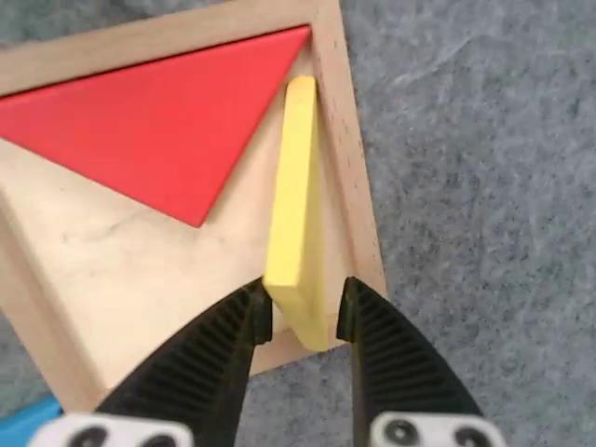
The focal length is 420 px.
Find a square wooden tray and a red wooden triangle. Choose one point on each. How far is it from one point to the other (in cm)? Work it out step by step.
Square wooden tray: at (344, 140), depth: about 14.7 cm
Red wooden triangle: at (159, 122), depth: about 13.0 cm
Difference in the image plane: about 5.8 cm
Depth difference = 14.7 - 13.0 = 1.7 cm
Straight-line distance = sqrt(difference in the image plane^2 + depth difference^2) = sqrt(5.8^2 + 1.7^2) = 6.0 cm
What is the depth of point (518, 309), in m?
0.20
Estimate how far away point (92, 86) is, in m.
0.12
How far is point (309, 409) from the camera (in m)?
0.19
